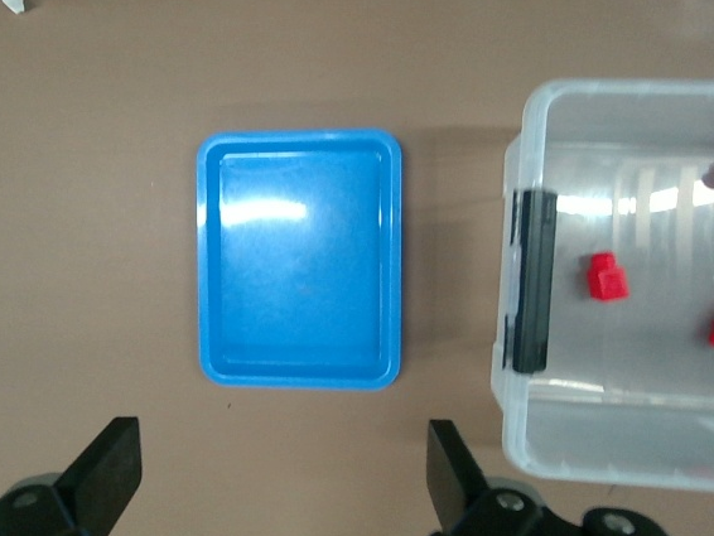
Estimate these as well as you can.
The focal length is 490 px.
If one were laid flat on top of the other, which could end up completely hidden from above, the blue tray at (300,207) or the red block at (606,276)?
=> the red block
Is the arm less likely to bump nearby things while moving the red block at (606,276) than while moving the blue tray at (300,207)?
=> yes
